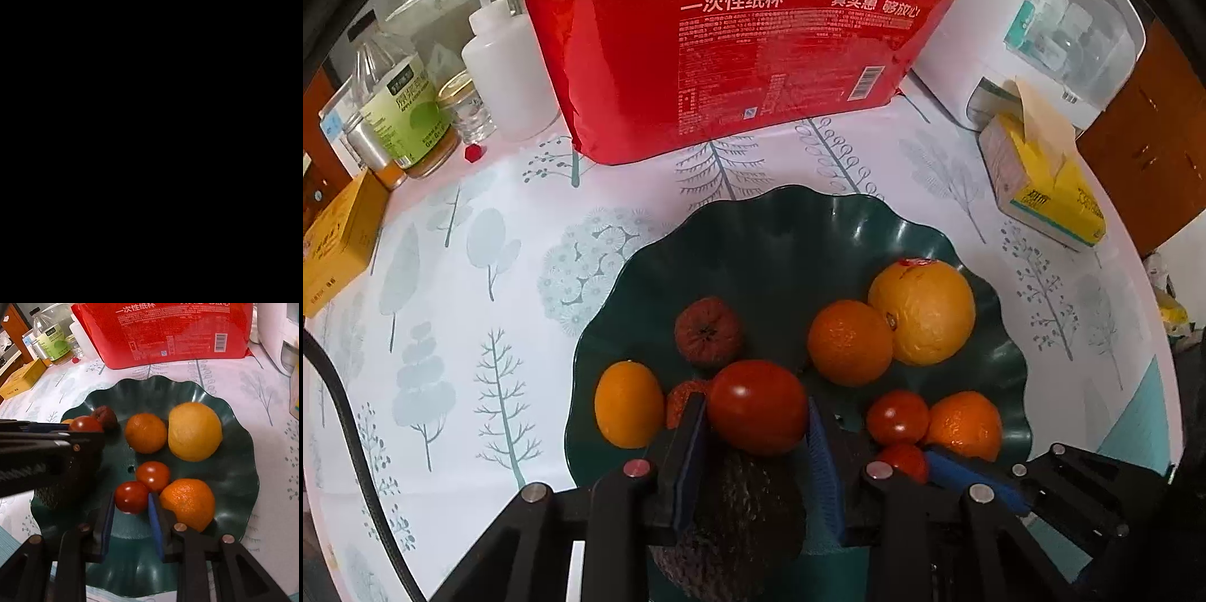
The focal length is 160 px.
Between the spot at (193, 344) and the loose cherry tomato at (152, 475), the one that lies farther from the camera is the spot at (193, 344).
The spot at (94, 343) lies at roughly 22.4 centimetres from the camera.
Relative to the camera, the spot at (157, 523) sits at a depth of 8.7 centimetres.
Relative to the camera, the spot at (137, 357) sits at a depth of 24.2 centimetres.
